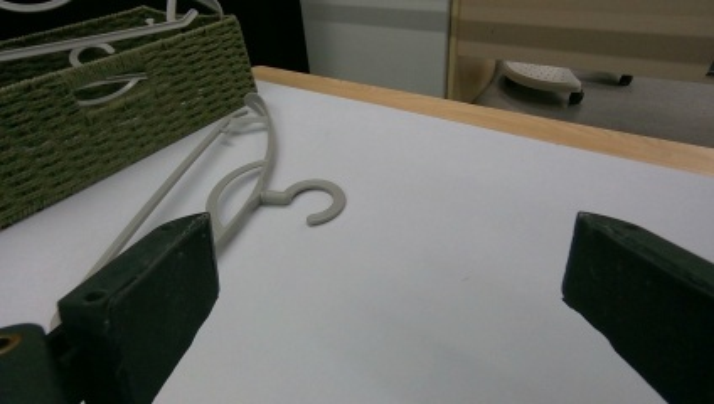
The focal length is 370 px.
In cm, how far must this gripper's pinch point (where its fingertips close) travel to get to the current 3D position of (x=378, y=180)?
26.2

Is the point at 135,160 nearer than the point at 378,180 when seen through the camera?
No

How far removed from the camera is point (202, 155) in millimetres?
446

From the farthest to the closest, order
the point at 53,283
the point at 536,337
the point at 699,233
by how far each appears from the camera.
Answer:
the point at 53,283, the point at 699,233, the point at 536,337

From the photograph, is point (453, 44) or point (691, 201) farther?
point (453, 44)

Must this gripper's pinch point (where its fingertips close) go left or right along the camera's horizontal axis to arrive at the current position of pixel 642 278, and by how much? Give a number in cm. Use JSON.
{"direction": "right", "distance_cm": 4.6}

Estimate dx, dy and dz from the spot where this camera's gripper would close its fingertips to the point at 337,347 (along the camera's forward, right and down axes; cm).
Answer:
(12.4, -2.1, 8.8)

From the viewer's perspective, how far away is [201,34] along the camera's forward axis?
47.0 cm

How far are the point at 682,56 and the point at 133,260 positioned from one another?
4.796 ft

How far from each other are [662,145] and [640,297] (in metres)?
0.427

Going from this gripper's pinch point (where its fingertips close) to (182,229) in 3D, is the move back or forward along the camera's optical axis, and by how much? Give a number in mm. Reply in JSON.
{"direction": "back", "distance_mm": 34}

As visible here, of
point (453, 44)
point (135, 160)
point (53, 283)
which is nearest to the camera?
point (53, 283)

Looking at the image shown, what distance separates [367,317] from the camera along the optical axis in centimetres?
25.2

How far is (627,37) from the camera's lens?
1103 millimetres

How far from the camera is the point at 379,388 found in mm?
214

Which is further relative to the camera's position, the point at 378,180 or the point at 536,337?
the point at 378,180

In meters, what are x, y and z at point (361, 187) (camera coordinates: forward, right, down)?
(0.365, 0.005, -0.014)

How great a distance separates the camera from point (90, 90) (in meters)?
0.395

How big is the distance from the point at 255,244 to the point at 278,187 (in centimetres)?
8.0

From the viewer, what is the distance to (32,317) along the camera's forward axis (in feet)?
0.913

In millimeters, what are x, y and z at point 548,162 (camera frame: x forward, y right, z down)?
(366, 193, -39)

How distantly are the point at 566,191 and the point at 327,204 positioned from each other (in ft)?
0.722

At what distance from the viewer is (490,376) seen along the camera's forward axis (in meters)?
0.213

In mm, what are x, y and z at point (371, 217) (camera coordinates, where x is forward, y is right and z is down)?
(330, 13, 15)

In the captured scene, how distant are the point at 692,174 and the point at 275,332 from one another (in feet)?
1.274

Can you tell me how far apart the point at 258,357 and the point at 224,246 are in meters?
0.115

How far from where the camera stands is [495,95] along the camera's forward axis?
180.0cm
